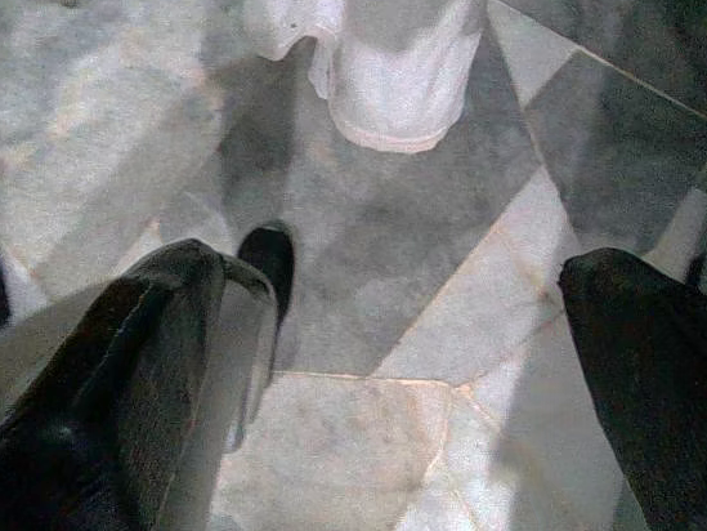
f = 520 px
- Point (x=104, y=264) or point (x=143, y=338): which one is nearer the camera?
- point (x=143, y=338)
- How far is it from point (x=110, y=312) over to point (x=296, y=465)?
- 600 mm
- How much distance separates the camera from point (x=676, y=317)?
- 69 mm
- what is distance between point (x=676, y=317) and point (x=104, y=264)
- 625 mm
